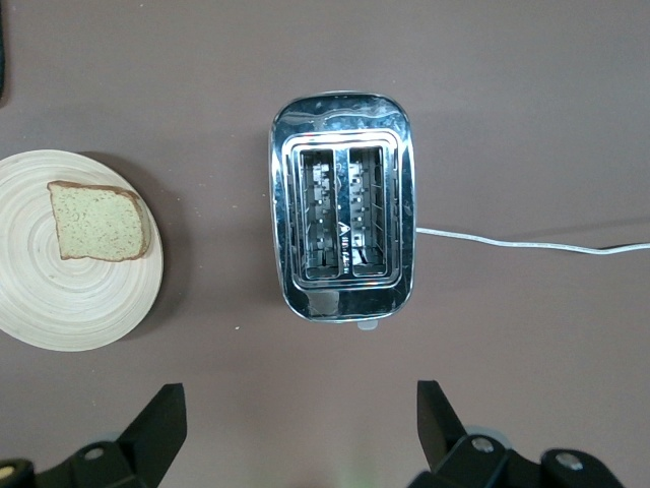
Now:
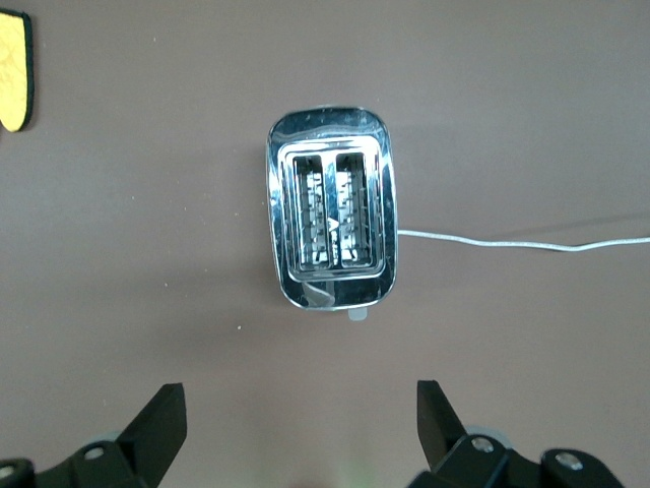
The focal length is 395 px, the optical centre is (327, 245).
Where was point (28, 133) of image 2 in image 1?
[1, 111]
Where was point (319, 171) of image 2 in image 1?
[328, 163]
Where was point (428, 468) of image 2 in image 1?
on the gripper
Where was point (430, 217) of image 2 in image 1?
[446, 213]
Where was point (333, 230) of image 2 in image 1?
[344, 234]
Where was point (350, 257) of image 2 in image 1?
[361, 261]
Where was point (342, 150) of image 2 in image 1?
[357, 144]
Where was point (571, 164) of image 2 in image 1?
[604, 158]
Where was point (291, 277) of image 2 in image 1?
[296, 285]
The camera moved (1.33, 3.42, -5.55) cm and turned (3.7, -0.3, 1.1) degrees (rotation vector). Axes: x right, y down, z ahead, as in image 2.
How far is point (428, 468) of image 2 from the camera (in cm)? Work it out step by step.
Match in image 1: it moves with the camera, so can't triangulate
Estimated depth ≈ 70.3 cm
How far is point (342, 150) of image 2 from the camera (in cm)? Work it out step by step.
Match in image 1: (357, 144)
Lens distortion: small
Corrected for the turn = (357, 144) rotated by (-3.7, 0.3, -1.1) degrees = (357, 170)
Shift in y = 170 − 150 = 20 px
Pixels from centre = 170 − 245 = -75 px
Depth = (focal length × move down − pixels from centre × move ahead) ÷ shift = (395 × 3.42 − (-75) × (-5.55)) ÷ 20 = (1350.9 − 416.25) ÷ 20 = 934.65 ÷ 20 = 46.7 cm
